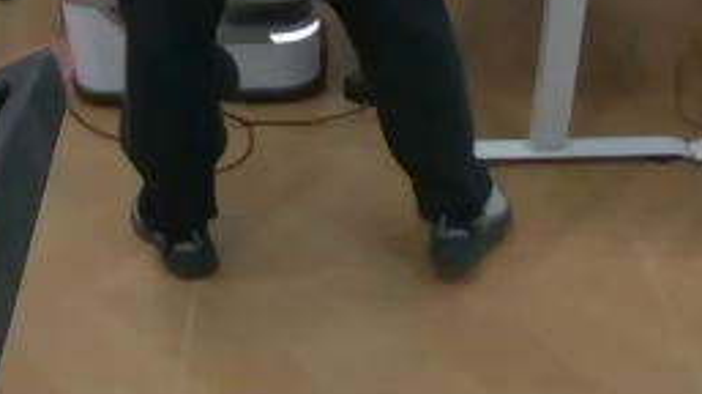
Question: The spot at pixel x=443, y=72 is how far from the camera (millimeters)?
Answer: Somewhere near 1289 mm.

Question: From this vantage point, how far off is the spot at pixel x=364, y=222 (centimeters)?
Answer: Somewhere near 166.4 cm.

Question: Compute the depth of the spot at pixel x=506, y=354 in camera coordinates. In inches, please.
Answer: I'd say 55.6 in.

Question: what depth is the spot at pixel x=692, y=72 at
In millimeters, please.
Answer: The spot at pixel x=692, y=72 sits about 2099 mm away.

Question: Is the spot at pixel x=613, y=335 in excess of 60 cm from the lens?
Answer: Yes.

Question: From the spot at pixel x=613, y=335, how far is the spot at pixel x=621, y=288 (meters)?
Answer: roughly 0.109 m

